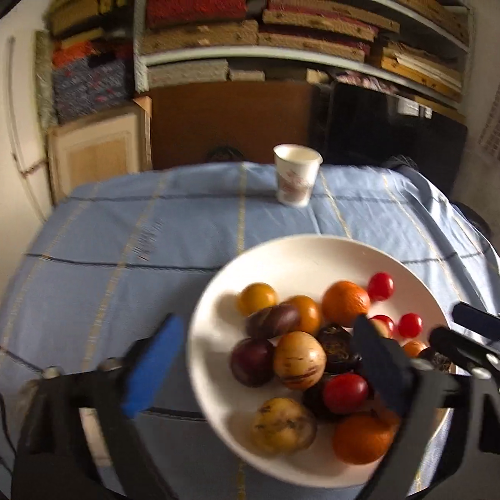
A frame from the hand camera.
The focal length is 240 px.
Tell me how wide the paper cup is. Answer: Approx. 6.3cm
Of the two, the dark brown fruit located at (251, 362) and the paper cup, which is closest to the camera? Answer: The dark brown fruit
